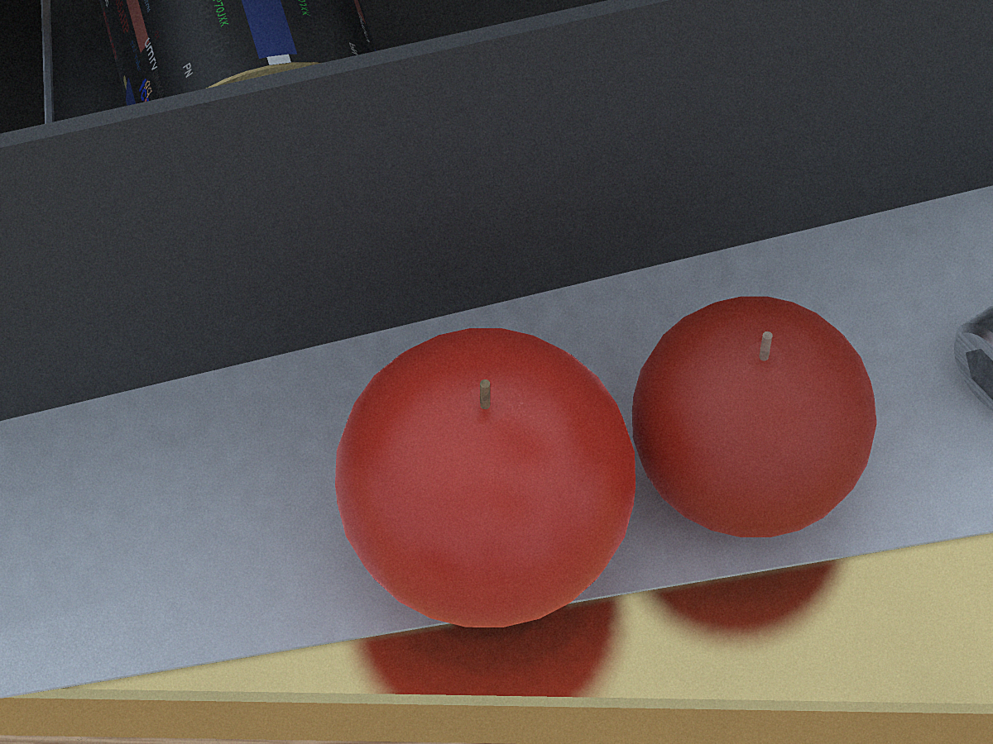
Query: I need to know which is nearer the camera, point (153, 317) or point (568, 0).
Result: point (153, 317)
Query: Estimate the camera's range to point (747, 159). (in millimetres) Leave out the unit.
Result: 690
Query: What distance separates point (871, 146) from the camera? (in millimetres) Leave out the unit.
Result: 703
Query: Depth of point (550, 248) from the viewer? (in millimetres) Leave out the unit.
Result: 700
